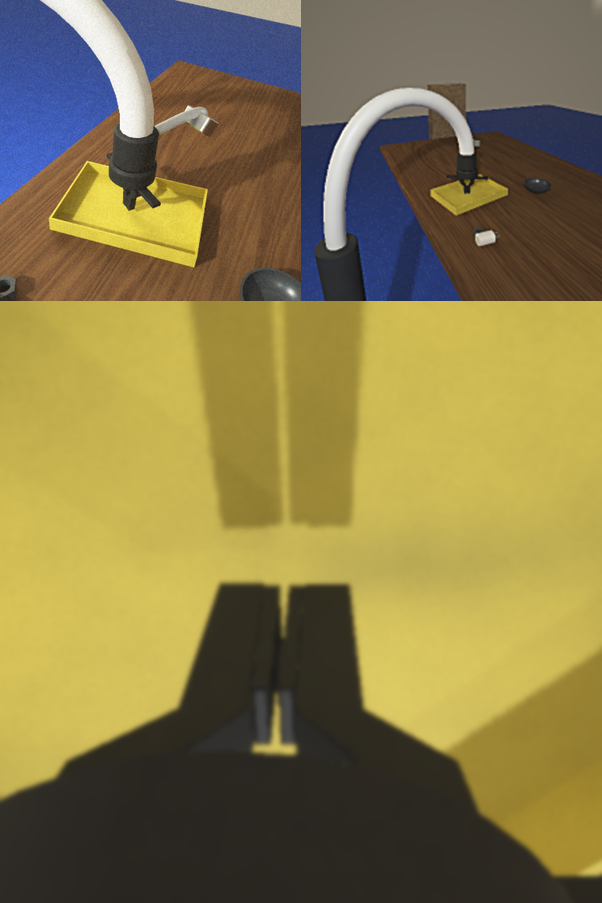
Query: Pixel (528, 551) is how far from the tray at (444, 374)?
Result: Roughly 3.2 centimetres
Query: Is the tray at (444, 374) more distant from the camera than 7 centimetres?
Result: Yes
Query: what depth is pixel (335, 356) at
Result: Roughly 13.1 centimetres
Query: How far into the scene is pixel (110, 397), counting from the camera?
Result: Roughly 13.7 centimetres
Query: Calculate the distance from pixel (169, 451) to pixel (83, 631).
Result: Roughly 3.6 centimetres
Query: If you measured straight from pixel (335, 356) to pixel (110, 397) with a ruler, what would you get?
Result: Roughly 3.0 centimetres
